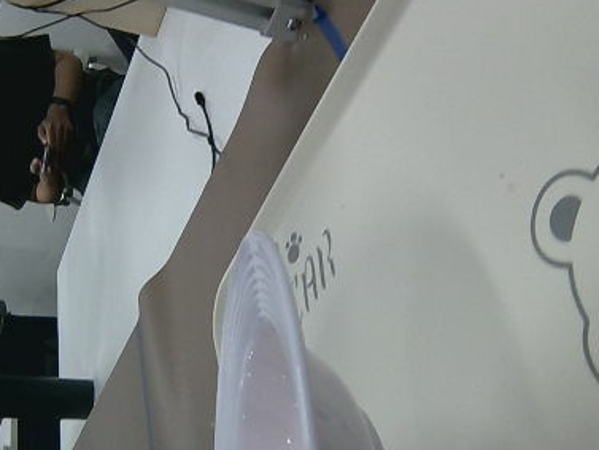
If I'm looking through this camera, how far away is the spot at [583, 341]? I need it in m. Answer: 0.265 m
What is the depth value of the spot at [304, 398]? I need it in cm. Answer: 18.4 cm
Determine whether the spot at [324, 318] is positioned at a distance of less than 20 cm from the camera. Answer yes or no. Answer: No
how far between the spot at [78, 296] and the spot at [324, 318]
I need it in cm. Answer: 110.8 cm
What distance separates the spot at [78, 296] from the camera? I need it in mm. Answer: 1425 mm
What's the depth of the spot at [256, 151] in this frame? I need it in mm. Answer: 516 mm
